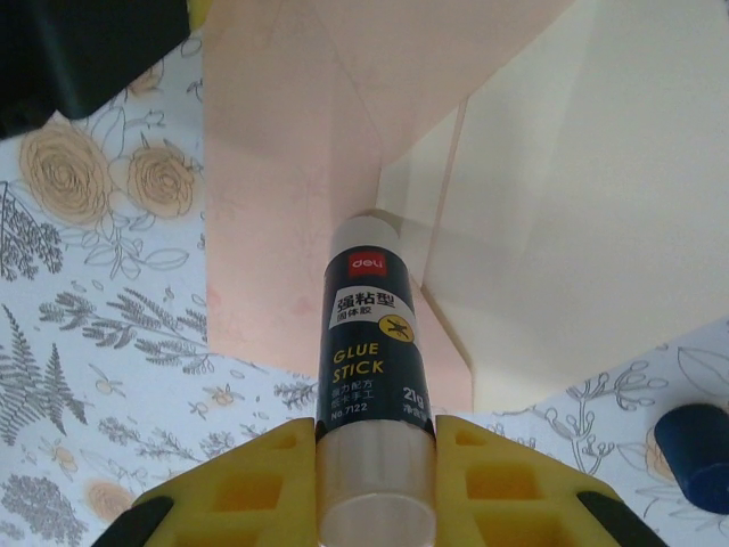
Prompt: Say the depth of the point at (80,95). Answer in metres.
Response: 0.098 m

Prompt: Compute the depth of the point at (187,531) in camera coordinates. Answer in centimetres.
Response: 5.9 cm

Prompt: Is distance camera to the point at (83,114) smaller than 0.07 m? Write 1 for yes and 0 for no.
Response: 0

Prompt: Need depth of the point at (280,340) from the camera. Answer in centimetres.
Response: 17.9 cm

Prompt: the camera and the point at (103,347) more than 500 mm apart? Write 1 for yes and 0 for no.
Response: 0

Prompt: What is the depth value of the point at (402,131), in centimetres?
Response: 13.6 cm

